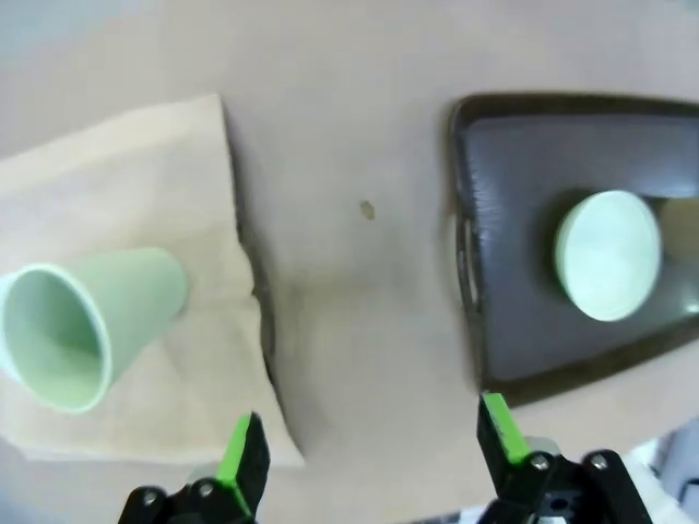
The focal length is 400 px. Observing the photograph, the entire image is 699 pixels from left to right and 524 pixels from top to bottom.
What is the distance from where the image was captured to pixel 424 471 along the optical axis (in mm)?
401

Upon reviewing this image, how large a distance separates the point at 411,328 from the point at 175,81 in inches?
12.08

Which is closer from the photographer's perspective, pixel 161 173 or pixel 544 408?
pixel 161 173

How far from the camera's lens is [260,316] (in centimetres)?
33.1

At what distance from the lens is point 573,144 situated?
32.3cm

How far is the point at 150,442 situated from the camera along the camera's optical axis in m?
0.326

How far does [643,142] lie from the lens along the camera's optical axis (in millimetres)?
324

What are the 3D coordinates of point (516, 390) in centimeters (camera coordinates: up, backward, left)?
(-12.3, -36.8, -17.7)

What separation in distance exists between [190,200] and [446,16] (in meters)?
0.290

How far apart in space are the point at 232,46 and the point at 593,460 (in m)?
0.360

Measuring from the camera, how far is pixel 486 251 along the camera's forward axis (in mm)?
342

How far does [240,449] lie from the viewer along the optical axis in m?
0.108

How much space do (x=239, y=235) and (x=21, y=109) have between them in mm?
258

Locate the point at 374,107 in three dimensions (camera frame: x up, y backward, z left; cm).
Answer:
(14.1, -32.4, -2.7)

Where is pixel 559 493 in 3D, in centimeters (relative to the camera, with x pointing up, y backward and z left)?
(-5.7, -8.0, -5.6)

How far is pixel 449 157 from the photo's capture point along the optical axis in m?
0.341

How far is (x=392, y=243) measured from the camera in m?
0.348

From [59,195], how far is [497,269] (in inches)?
15.51

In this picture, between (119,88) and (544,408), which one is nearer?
(119,88)

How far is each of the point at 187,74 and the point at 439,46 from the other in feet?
0.750
